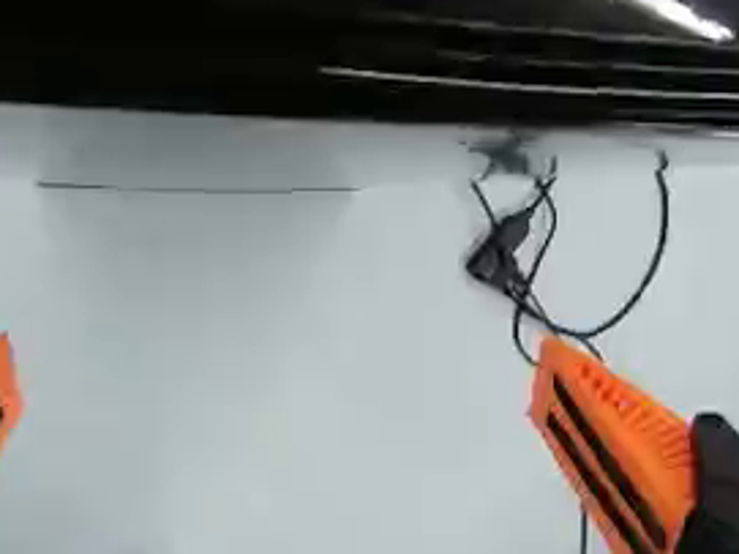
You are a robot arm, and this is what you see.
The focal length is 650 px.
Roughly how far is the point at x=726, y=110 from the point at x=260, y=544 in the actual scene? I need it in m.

0.944

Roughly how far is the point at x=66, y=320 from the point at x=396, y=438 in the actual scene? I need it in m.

0.528

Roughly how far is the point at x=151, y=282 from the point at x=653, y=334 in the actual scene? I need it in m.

0.860

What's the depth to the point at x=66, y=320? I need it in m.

0.836

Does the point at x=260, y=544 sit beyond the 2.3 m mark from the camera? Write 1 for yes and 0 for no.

0

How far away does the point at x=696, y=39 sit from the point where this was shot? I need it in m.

0.183

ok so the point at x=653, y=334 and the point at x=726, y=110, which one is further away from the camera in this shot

point at x=653, y=334

